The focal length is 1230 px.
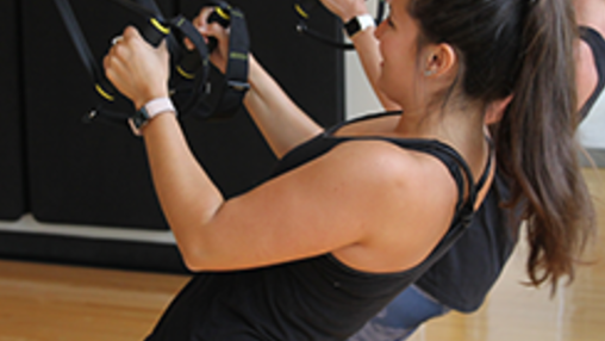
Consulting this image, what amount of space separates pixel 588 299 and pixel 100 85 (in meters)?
3.05

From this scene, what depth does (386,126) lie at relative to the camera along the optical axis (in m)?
1.93

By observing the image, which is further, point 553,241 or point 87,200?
point 87,200

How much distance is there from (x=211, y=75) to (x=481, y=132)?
0.47 meters

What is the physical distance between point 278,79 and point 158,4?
534 millimetres

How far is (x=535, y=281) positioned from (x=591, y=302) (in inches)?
112

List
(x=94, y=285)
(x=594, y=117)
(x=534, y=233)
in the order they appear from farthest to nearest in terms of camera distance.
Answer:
(x=594, y=117) → (x=94, y=285) → (x=534, y=233)

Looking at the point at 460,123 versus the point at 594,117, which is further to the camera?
the point at 594,117

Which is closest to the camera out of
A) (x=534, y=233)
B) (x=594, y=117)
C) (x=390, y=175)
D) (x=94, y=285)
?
(x=390, y=175)

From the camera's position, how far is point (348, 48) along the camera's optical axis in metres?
2.45

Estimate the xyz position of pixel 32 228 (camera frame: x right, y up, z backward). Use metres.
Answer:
(-1.15, -0.25, -5.22)

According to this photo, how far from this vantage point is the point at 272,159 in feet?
15.6

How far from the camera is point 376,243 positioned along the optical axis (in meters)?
1.56

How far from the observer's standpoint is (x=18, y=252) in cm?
525

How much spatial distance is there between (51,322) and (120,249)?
29.3 inches

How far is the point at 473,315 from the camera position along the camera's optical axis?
4.55m

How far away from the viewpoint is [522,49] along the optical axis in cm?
165

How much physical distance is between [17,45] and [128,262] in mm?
998

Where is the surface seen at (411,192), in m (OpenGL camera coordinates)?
(0.14, -0.03, -1.56)

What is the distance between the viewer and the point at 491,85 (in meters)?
1.67

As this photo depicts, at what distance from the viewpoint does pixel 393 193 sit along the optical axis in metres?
1.54

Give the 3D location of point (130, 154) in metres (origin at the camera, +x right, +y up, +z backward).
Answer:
(-0.69, 0.06, -4.92)
